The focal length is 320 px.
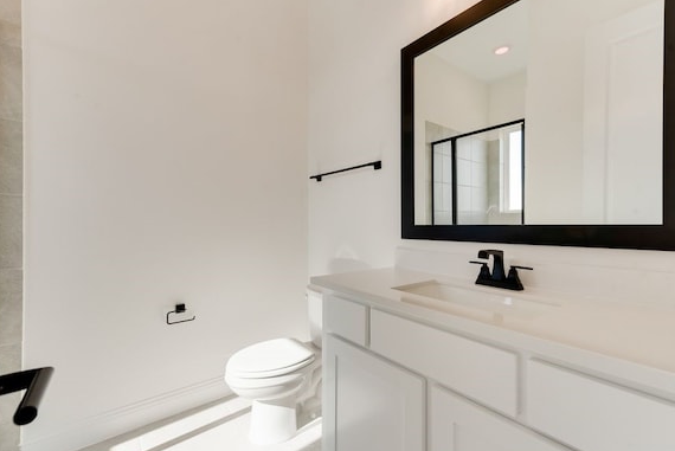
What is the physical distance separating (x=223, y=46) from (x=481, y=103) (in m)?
1.53

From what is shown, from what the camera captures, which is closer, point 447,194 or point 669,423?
point 669,423

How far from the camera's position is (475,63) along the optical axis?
1303 millimetres

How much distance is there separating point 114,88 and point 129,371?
4.72 ft

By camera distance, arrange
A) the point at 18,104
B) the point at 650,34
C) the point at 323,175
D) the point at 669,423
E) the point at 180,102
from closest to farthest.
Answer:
1. the point at 669,423
2. the point at 650,34
3. the point at 18,104
4. the point at 180,102
5. the point at 323,175

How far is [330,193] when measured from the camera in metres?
2.05

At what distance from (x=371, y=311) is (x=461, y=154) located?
0.80m

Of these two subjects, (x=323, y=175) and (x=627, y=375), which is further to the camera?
(x=323, y=175)

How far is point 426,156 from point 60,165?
1683 mm

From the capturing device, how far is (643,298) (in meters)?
0.89

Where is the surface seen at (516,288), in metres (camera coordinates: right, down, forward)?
(0.61, 0.21, 1.08)

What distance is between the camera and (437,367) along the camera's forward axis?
854 mm

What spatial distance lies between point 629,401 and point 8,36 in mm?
2315

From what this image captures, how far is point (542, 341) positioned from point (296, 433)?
1.43 m

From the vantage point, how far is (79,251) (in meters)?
1.47

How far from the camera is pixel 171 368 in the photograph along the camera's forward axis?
1746 mm

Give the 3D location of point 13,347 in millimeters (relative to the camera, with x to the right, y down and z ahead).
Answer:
(-1374, 517, 1324)

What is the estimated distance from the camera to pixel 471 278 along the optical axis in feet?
4.15

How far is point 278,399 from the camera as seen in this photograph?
1.56m

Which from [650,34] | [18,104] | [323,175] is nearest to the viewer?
[650,34]

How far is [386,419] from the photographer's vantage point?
1.00 metres

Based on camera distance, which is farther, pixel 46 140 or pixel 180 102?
pixel 180 102

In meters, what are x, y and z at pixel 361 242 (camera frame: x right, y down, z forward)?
(0.14, 0.10, 1.84)
